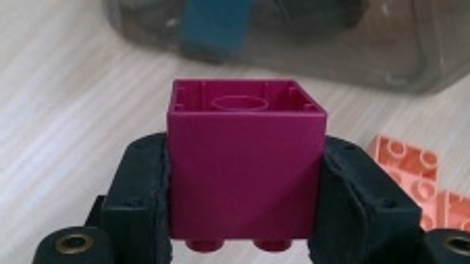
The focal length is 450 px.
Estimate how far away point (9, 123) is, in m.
0.21
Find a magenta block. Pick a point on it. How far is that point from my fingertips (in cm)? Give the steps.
Where the fingertips would meet: at (239, 179), depth ≈ 11.4 cm
Magenta block: at (244, 159), depth ≈ 9.4 cm
Forward = object depth - fingertip depth = 9.4 - 11.4 = -2.0 cm
Right of the fingertips ≈ -0.1 cm
Down from the fingertips ≈ -0.6 cm
Distance = √(forward² + right² + down²) = √((-2.0)² + (-0.1)² + (-0.6)²) = 2.1 cm
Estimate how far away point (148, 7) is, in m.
0.21
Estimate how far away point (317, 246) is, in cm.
9.6
